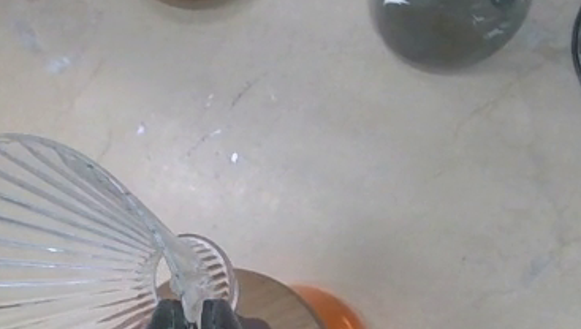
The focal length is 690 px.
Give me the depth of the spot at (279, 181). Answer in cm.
43.5 centimetres
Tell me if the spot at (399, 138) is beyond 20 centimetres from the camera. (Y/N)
Y
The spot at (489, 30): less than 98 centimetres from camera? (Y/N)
Y
